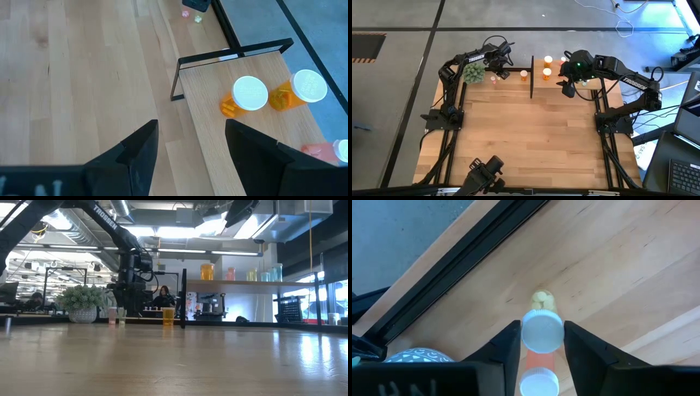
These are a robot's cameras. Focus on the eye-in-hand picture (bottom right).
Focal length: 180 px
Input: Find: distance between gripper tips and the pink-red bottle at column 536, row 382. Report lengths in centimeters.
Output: 3.4 cm
